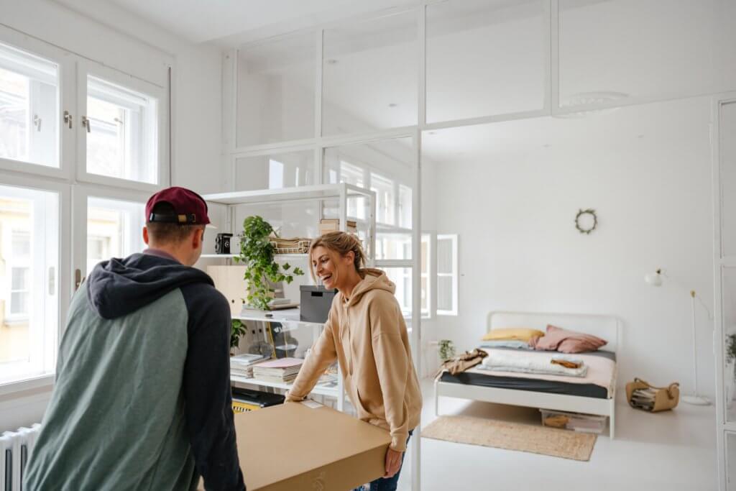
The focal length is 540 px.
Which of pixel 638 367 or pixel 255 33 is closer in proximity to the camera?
pixel 255 33

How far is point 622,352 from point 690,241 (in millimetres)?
1451

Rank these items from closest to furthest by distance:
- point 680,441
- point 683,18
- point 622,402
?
point 683,18, point 680,441, point 622,402

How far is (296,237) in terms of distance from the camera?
335cm

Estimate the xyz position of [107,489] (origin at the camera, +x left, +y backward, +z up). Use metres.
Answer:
(0.53, -1.10, -0.49)

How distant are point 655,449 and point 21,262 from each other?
455 cm

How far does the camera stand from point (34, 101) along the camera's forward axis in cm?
276

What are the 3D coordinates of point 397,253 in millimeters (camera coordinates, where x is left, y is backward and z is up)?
(-177, -3297, -48)

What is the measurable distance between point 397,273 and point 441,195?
4.28 meters

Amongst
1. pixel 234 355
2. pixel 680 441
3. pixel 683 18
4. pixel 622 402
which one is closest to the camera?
pixel 683 18

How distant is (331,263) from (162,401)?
3.13 ft

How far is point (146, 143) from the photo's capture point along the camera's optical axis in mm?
3428

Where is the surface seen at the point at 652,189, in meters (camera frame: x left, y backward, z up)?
(-3.27, -6.21, 0.64)

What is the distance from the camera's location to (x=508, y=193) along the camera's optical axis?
7.10m

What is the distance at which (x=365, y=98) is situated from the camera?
3.50m

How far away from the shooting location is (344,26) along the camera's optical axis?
11.6 ft

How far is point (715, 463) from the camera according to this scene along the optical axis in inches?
155

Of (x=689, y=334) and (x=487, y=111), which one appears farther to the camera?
(x=689, y=334)

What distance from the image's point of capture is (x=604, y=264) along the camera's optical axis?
6469mm

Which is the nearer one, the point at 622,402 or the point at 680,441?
the point at 680,441

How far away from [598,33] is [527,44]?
37cm

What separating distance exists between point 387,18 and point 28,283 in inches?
99.7

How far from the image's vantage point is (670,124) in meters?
5.32
